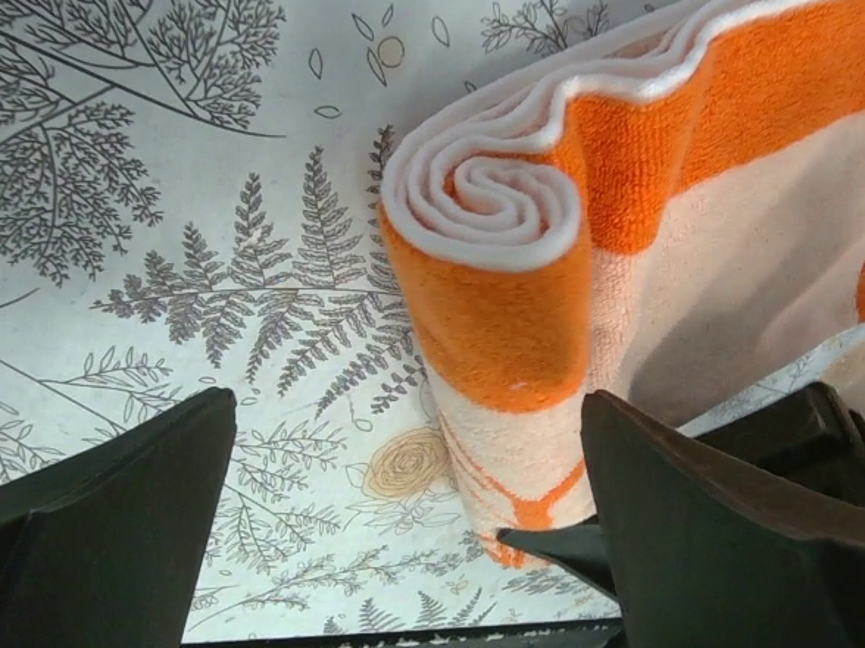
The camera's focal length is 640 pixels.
the orange towel near x=693, y=194 ahead of fingertips along the approach axis: 8.1 cm
